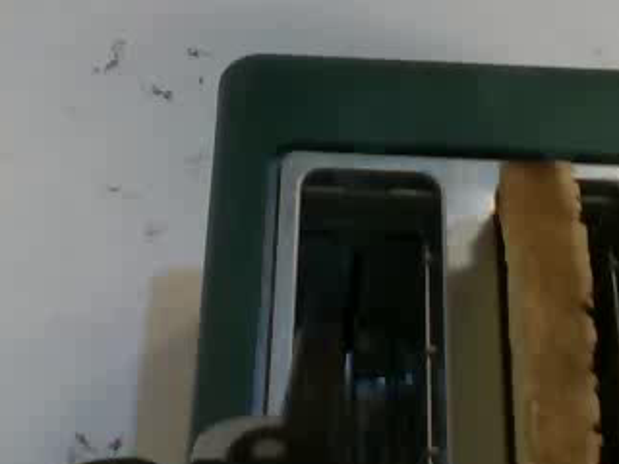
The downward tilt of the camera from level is 63 deg.
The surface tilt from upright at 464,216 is 85 deg.
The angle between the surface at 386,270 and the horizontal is 84 deg.
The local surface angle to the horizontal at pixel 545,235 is 18 deg.
